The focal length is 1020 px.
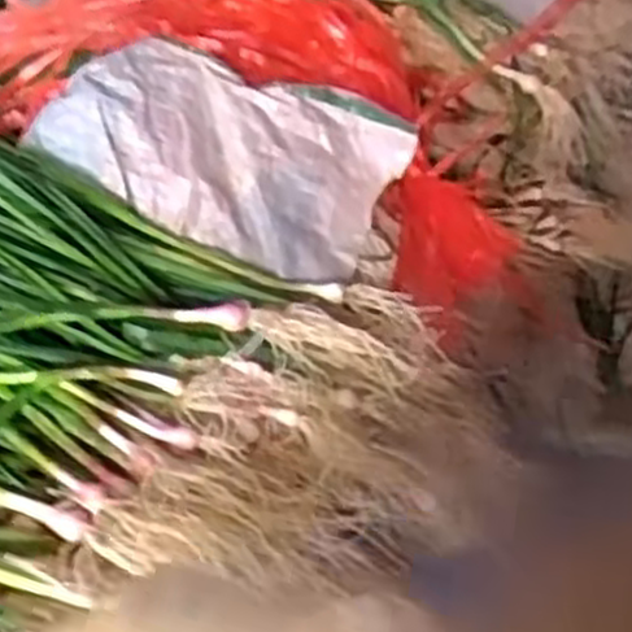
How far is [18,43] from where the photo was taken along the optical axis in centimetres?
85.6

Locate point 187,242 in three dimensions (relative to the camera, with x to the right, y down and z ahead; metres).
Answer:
(-0.084, -0.048, 0.656)

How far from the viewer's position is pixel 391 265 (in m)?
0.692

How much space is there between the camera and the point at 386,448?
0.600 metres

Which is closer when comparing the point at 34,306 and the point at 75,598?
the point at 75,598

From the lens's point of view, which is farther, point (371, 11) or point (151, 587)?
point (371, 11)

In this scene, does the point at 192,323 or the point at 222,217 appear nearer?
the point at 192,323

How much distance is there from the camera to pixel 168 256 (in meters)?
0.639

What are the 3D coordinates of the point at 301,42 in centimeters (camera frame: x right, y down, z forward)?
(-1.2, -22.5, 83.2)

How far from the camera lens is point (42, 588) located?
0.483 m

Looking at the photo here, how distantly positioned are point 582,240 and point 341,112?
29.2 centimetres

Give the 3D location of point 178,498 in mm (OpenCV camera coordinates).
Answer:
(-68, 90, 503)

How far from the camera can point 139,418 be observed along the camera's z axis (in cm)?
54.7

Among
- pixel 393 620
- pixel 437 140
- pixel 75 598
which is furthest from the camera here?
pixel 437 140

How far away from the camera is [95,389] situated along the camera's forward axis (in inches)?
21.58

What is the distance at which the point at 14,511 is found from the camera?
1.677ft

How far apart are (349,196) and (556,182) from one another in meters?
0.268

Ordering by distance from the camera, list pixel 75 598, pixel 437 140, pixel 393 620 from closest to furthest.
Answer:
pixel 393 620 → pixel 75 598 → pixel 437 140

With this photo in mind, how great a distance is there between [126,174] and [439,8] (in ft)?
1.210

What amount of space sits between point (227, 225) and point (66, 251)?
10.9 cm

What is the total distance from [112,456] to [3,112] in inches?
14.49

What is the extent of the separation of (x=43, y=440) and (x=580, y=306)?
66.4cm

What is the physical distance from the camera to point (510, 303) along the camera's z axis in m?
0.801
